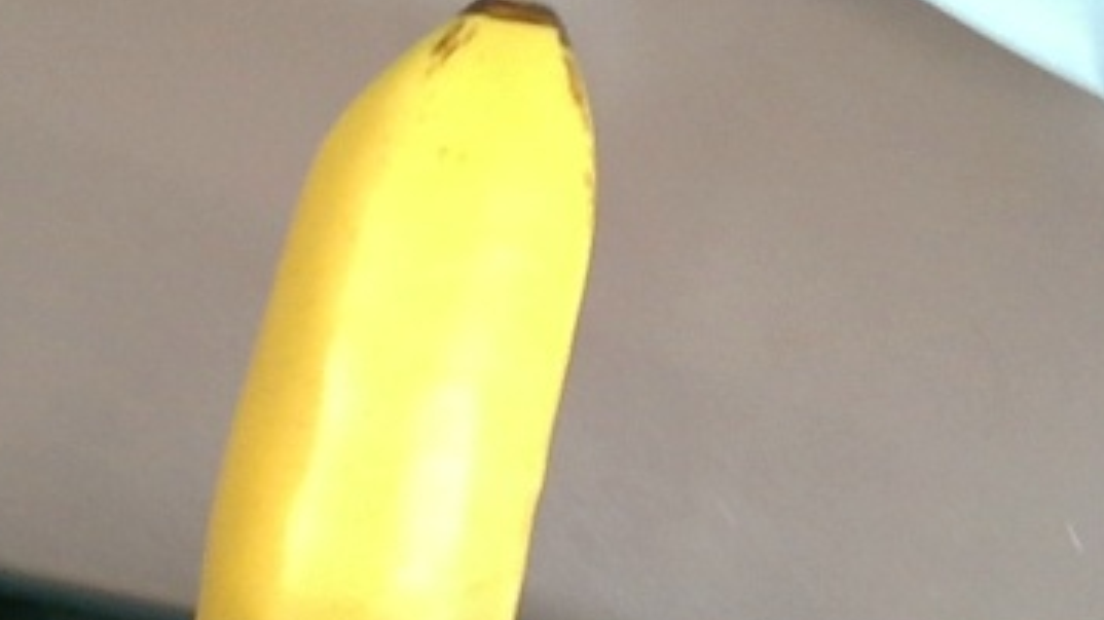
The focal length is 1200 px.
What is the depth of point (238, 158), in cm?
45.6
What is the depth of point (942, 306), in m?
0.555
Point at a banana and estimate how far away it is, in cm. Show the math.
Location: (387, 448)
Edges: (209, 533), (524, 577)
Size in pixels = sqrt((524 - 209)^2 + (577 - 533)^2) = 318 px
True size ≈ 3.6 cm
Distance = focal length * true size / size in pixels = 1200 * 3.6 / 318 = 13.6 cm
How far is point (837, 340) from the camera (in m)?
0.537
